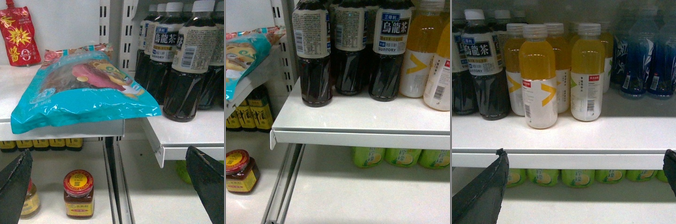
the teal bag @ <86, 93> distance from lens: 0.269 meters
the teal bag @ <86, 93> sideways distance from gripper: left 0.013 meters
